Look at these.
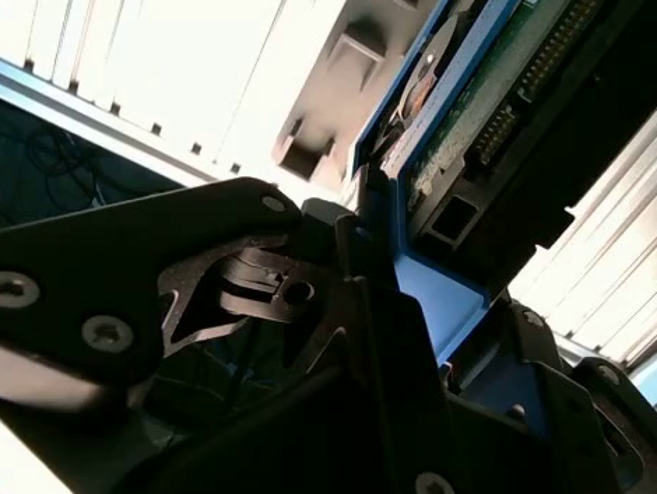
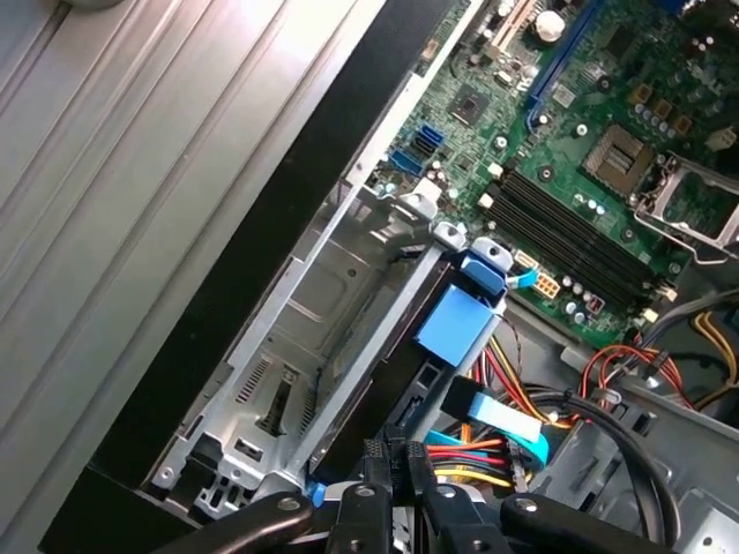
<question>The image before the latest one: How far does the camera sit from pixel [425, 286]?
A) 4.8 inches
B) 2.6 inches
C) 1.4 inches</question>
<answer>A</answer>
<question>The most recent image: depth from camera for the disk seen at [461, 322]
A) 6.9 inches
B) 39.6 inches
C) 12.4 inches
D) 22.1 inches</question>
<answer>A</answer>
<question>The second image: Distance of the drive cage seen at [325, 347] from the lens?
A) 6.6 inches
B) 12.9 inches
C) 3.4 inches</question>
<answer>B</answer>
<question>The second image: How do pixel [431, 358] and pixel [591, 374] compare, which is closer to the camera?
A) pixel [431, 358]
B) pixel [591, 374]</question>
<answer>A</answer>
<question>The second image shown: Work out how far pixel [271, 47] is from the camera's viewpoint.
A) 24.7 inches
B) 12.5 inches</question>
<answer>B</answer>
